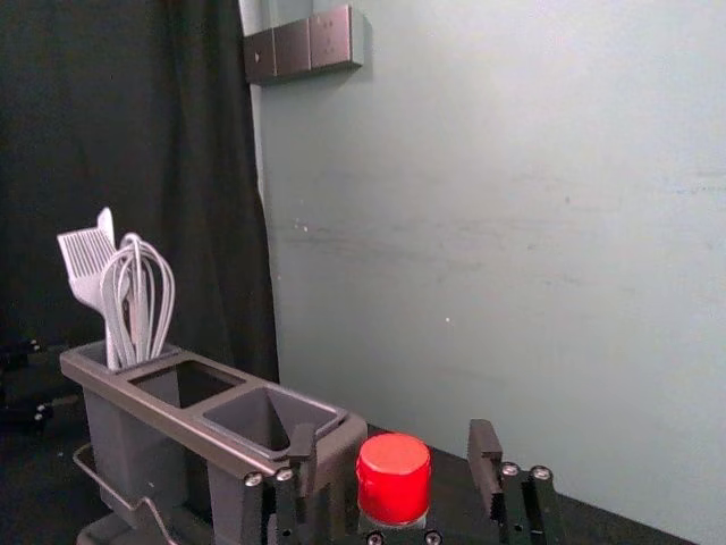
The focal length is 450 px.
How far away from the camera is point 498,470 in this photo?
138 millimetres

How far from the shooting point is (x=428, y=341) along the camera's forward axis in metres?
0.81

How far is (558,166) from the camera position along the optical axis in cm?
62.0

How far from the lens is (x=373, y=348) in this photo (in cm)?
88.6

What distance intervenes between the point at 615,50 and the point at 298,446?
2.058 ft

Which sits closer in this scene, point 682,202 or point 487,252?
point 682,202

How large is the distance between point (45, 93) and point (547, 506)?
0.88 m

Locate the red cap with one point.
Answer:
(394,478)

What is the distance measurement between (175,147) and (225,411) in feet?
2.44

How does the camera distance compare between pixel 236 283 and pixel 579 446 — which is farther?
pixel 236 283

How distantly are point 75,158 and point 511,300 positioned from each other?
0.76 meters

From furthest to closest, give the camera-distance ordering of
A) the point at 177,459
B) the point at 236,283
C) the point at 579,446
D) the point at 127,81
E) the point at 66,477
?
the point at 236,283
the point at 127,81
the point at 579,446
the point at 66,477
the point at 177,459

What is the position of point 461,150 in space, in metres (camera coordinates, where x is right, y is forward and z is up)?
(0.154, 0.697, 0.192)

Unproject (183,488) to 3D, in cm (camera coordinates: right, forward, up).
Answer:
(-13.6, 33.6, -16.3)

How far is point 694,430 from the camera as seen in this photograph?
594 mm

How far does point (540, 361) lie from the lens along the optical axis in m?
0.70

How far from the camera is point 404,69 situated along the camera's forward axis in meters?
0.72

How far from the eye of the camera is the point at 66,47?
710 millimetres
